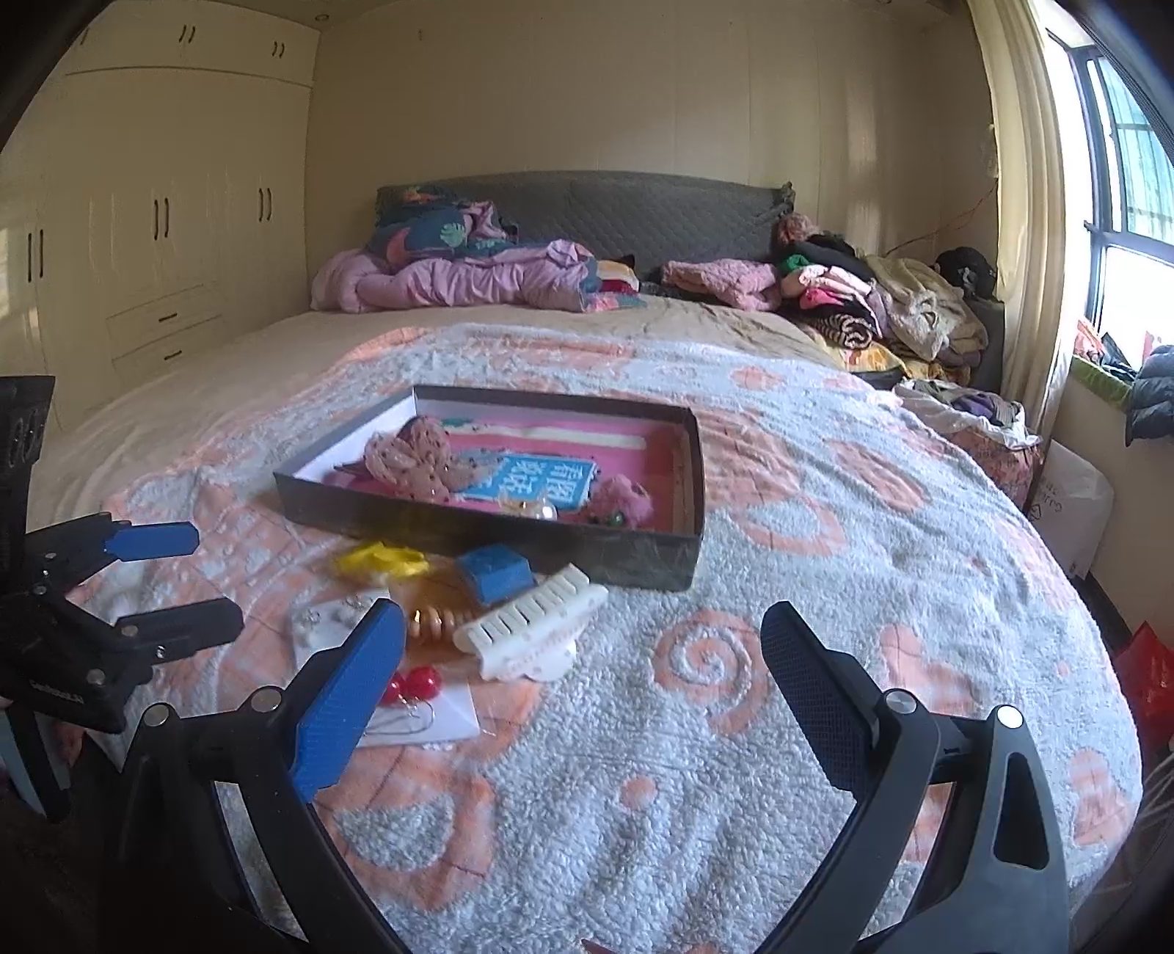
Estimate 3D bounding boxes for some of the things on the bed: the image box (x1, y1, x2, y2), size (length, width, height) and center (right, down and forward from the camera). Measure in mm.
1. white plastic hair clip: [453, 564, 608, 682]; [69, 29, 31]; [-25, 78, 207] mm

